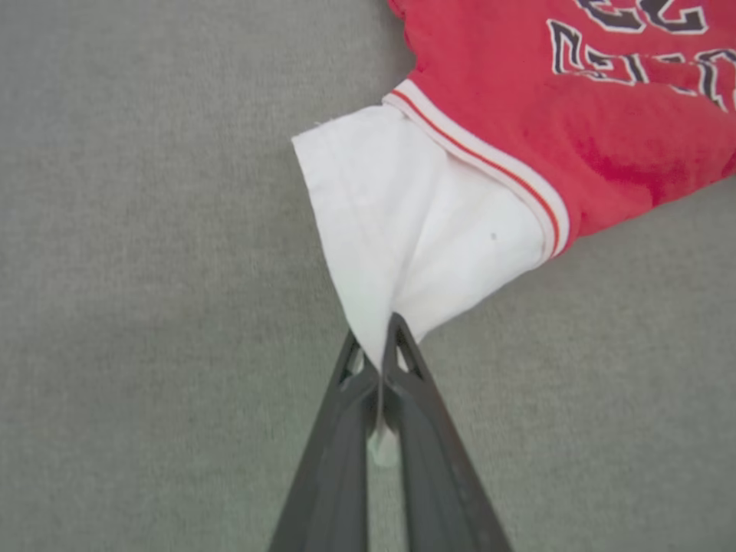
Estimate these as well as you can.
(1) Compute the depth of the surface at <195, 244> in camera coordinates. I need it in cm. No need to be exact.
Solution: 19 cm
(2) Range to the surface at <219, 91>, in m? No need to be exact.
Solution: 0.21 m
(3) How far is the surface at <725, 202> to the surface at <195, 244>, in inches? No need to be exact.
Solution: 11 in
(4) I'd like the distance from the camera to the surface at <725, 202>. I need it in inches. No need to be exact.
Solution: 8 in
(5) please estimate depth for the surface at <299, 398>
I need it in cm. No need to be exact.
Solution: 17 cm
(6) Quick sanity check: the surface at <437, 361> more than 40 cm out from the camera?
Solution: no
